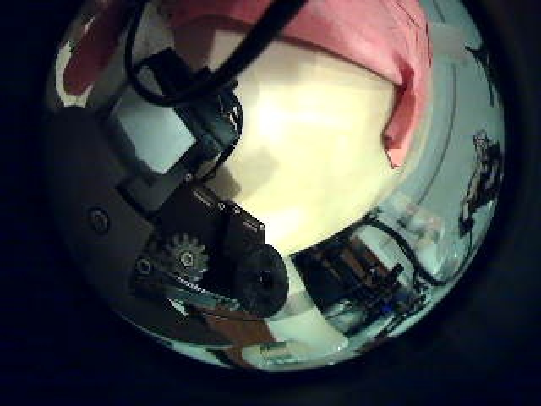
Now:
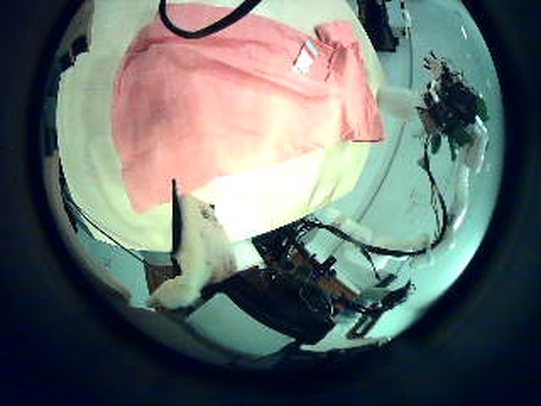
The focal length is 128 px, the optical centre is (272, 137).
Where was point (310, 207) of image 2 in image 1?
[377, 199]
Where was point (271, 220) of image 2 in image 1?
[320, 232]
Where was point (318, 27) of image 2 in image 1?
out of view
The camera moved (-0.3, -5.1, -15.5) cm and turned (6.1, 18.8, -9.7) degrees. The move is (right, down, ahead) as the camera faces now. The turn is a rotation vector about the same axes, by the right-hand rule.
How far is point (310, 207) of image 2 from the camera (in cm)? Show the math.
Match in image 1: (377, 199)
Lens distortion: too large to triangulate
Depth by eye ≈ 44.2 cm
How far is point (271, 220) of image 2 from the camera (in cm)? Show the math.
Match in image 1: (320, 232)
Lens distortion: too large to triangulate
Depth by eye ≈ 33.0 cm
